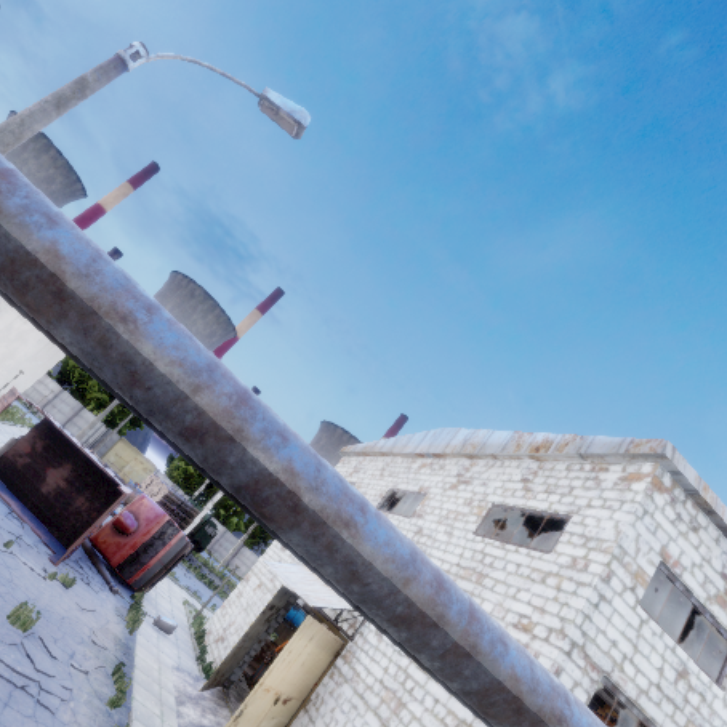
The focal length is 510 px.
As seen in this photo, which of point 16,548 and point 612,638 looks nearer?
point 612,638

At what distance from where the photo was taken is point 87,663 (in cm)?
1220

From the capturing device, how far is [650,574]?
10103mm

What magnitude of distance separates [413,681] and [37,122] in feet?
40.6

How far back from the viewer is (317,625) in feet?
41.2

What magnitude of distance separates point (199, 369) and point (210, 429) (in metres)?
0.38

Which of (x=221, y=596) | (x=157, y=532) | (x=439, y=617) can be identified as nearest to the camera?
(x=439, y=617)

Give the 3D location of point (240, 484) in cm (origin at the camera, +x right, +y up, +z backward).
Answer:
(-77, -77, -317)

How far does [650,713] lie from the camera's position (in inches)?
377

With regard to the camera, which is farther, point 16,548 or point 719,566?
point 16,548

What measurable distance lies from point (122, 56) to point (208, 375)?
700 cm

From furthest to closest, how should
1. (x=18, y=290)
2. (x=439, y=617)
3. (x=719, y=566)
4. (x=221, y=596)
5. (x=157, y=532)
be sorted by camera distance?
(x=221, y=596) → (x=157, y=532) → (x=719, y=566) → (x=439, y=617) → (x=18, y=290)

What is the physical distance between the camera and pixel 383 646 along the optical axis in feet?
41.6

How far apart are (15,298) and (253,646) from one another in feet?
61.2

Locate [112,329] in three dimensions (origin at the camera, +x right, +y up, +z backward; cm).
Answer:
(-146, 19, -294)

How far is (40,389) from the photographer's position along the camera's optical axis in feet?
174

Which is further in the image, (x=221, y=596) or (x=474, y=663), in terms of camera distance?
(x=221, y=596)

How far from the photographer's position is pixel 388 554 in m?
3.37

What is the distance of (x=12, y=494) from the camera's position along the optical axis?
778 inches

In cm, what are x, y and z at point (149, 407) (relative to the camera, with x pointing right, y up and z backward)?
(-130, -28, -307)

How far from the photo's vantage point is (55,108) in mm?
7234

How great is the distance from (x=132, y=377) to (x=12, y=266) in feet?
2.89

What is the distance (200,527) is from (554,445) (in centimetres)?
3978
